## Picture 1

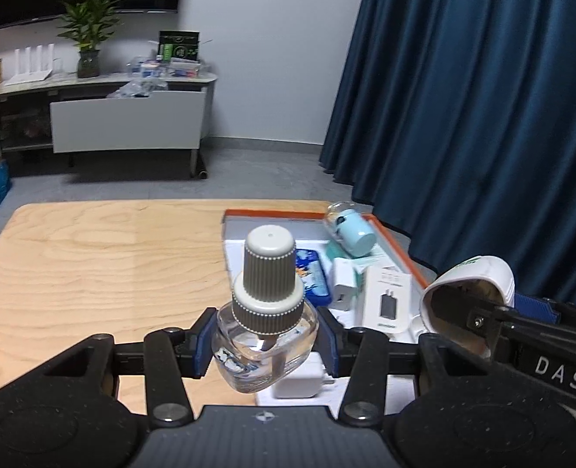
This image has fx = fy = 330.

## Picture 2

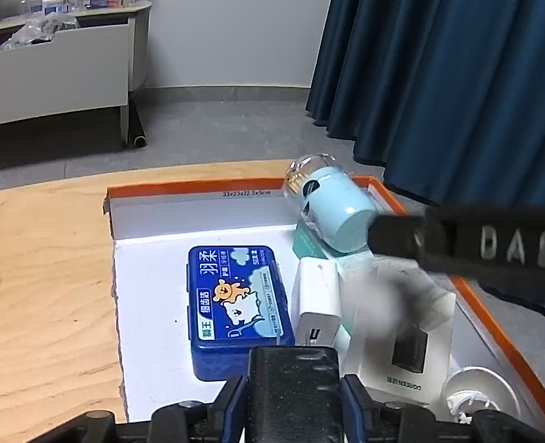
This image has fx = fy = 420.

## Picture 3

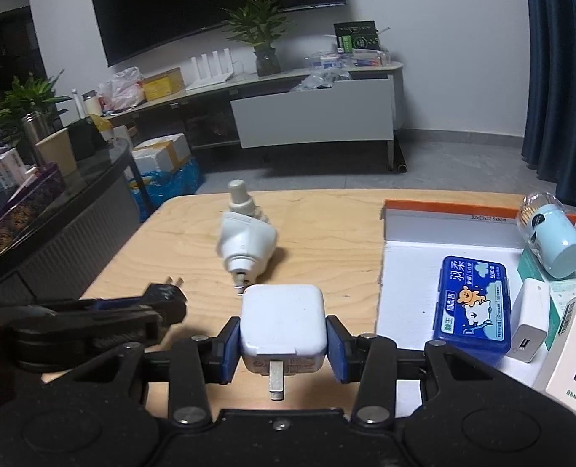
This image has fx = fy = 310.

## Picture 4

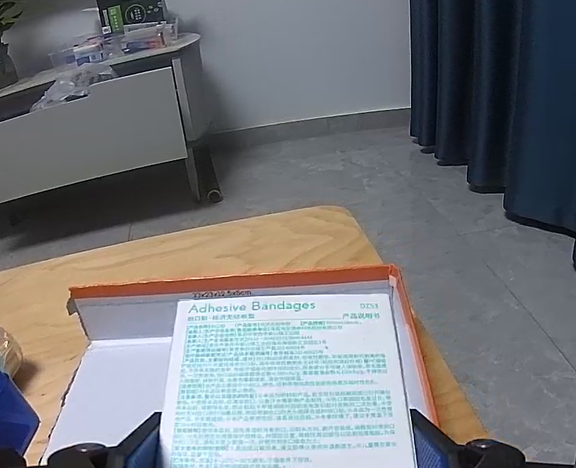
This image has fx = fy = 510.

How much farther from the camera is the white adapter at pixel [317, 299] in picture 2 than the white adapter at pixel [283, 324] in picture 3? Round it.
12 centimeters
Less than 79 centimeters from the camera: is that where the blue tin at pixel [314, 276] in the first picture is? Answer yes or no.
yes
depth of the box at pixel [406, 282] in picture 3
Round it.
27 centimeters
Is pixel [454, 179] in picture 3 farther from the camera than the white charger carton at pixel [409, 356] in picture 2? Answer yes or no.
yes
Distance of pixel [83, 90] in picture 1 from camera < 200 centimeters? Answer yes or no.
yes
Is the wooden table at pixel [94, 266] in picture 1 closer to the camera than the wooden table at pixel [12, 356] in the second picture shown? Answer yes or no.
no
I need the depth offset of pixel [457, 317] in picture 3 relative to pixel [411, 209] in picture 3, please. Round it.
-10 centimeters
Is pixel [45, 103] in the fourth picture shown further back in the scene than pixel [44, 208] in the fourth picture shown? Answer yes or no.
no
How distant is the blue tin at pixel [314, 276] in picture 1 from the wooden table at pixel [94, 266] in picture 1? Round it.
27 centimeters
